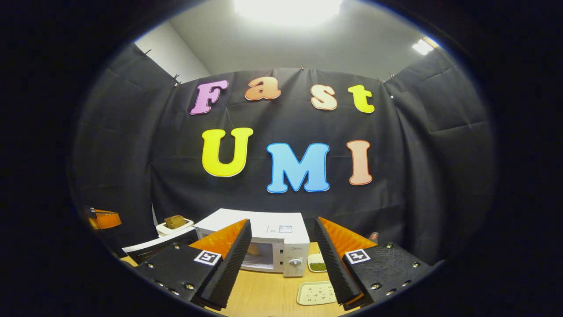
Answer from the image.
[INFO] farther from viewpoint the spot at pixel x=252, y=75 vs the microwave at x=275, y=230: The spot at pixel x=252, y=75.
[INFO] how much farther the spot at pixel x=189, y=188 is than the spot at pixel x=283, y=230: 241 mm.
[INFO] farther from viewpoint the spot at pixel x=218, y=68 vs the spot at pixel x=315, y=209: The spot at pixel x=218, y=68.
